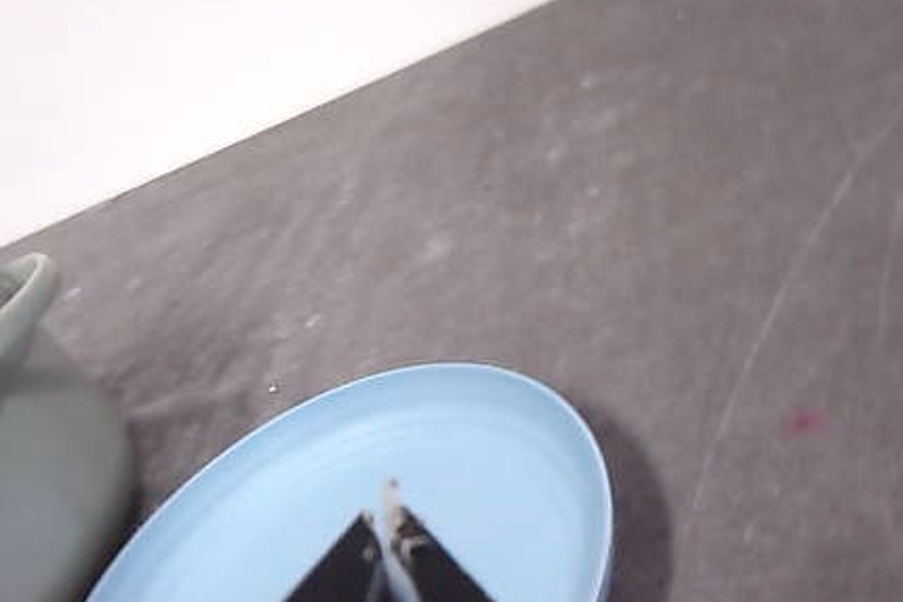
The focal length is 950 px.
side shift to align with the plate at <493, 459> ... right 3.7 cm
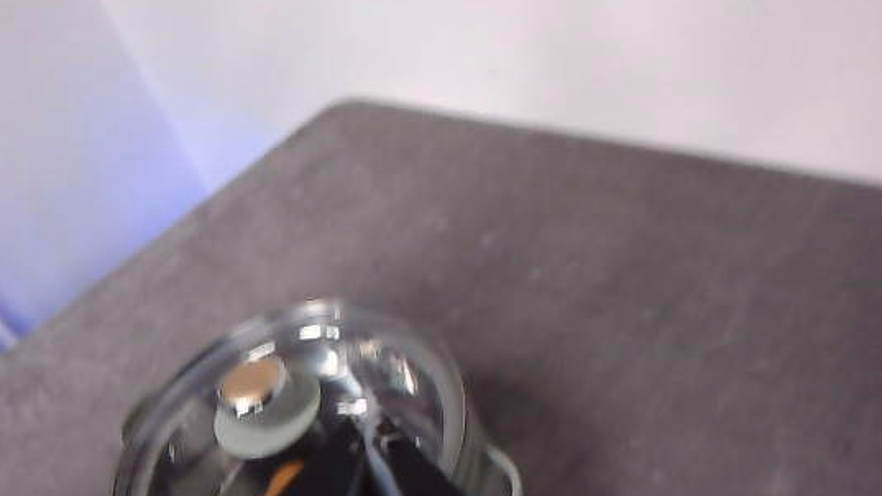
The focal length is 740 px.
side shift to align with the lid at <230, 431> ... left 8.3 cm
